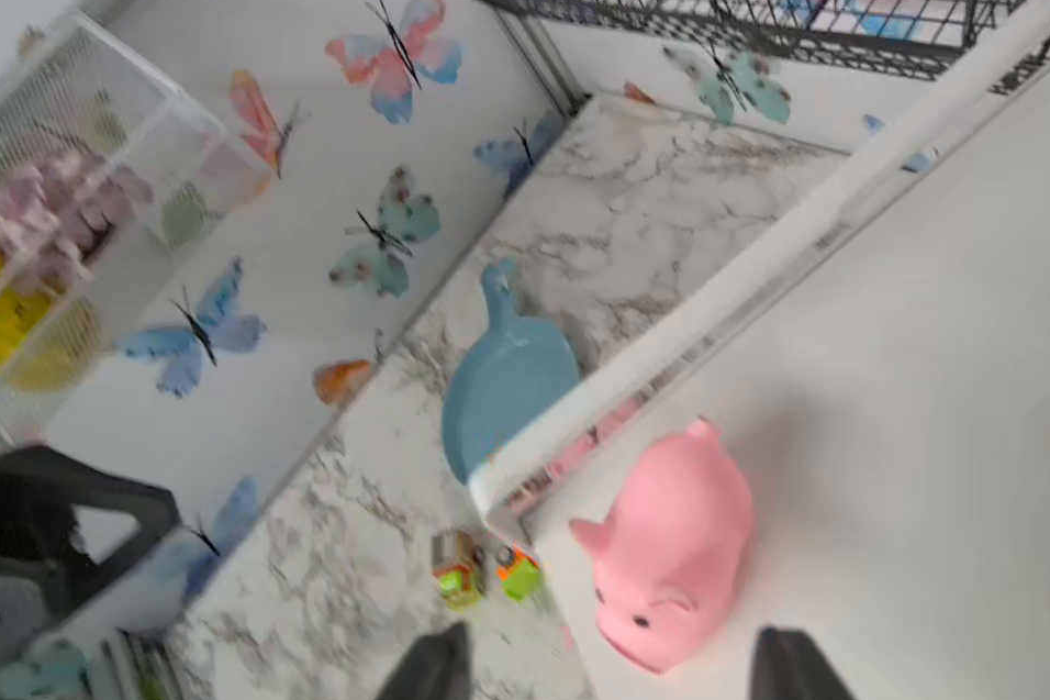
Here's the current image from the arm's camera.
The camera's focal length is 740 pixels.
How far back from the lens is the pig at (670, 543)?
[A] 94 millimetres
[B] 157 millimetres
B

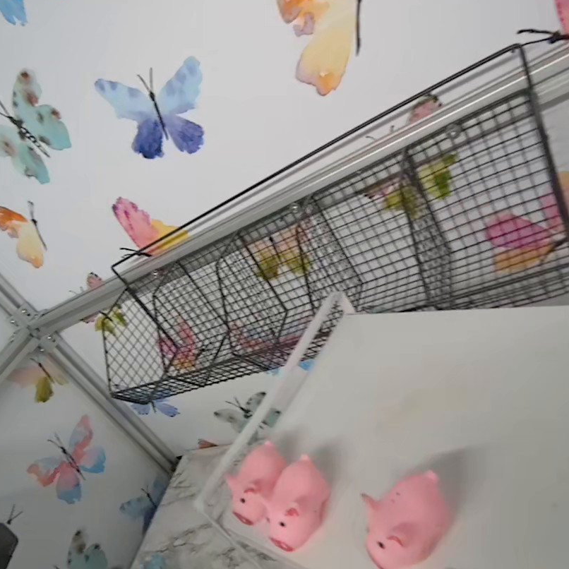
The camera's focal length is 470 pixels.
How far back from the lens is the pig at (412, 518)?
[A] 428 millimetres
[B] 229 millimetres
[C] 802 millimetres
B

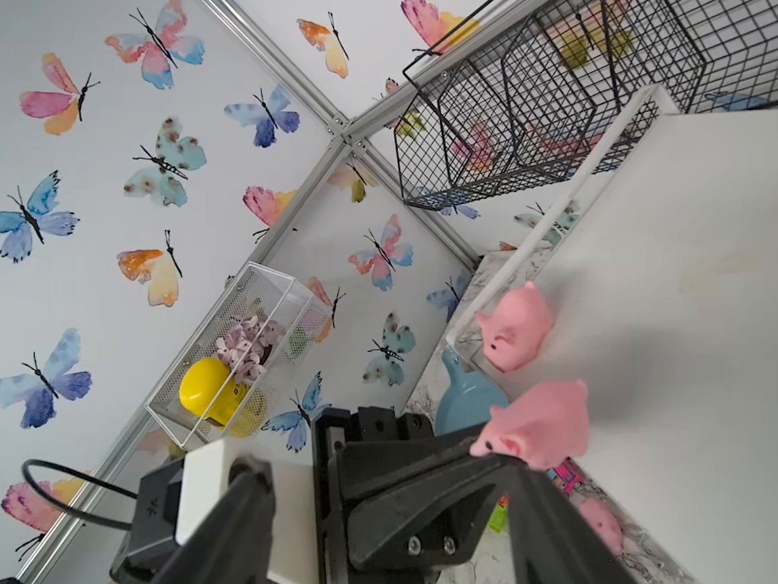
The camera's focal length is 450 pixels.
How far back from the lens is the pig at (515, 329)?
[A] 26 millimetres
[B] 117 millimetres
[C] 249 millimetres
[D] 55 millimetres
C

